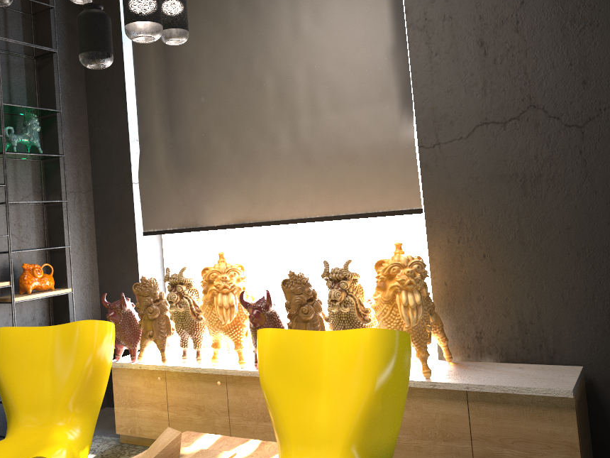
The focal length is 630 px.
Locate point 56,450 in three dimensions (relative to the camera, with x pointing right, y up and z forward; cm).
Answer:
(-108, -96, 279)

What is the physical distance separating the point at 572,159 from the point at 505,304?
0.79 m

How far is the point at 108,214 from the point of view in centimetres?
486

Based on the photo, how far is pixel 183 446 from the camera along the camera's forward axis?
303cm

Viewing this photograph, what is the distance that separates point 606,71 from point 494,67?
1.69 ft

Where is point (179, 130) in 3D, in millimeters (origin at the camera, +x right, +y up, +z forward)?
(-898, 706, 4441)

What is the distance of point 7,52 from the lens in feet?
14.8

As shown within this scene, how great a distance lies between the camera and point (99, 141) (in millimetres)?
4869

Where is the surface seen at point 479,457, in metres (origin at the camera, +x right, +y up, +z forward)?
(0.78, -1.02, 2.93)

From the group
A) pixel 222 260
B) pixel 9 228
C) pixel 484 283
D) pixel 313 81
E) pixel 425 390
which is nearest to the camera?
pixel 425 390

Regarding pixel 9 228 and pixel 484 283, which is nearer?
pixel 484 283

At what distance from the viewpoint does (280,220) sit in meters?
4.09

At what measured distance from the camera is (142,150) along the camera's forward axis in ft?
15.3

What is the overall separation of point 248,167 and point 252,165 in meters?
0.04

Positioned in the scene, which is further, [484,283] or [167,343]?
[167,343]

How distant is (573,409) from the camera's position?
2.72 metres

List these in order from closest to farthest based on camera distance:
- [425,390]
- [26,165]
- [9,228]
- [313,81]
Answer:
[425,390] → [313,81] → [9,228] → [26,165]

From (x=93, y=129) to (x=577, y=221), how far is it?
359cm

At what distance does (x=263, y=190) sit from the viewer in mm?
4139

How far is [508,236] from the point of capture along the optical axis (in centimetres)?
318

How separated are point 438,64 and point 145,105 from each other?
2.32 meters

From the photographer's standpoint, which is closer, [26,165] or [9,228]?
[9,228]

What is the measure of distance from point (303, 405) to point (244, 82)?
2389 mm
